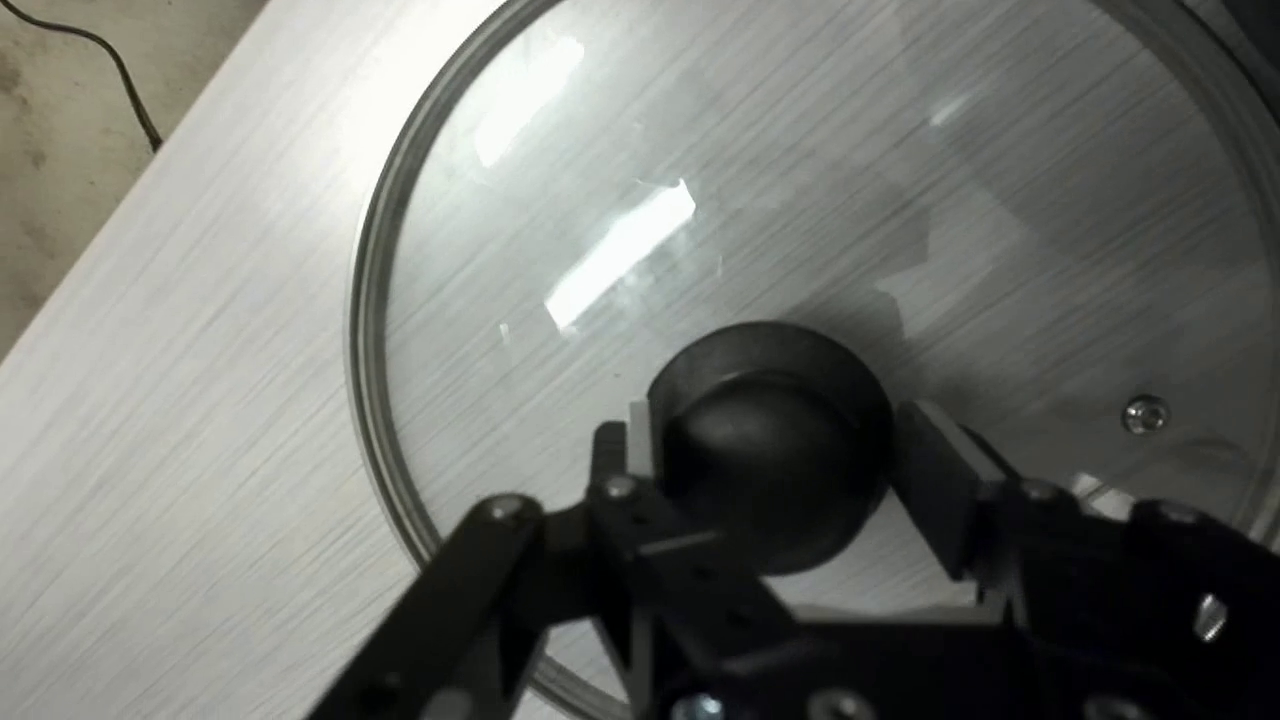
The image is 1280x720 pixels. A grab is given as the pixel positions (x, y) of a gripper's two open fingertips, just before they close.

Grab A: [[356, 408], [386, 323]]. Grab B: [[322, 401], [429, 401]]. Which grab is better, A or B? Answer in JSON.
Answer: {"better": "B", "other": "too_narrow"}

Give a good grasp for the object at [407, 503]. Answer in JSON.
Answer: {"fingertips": [[325, 362], [418, 371]]}

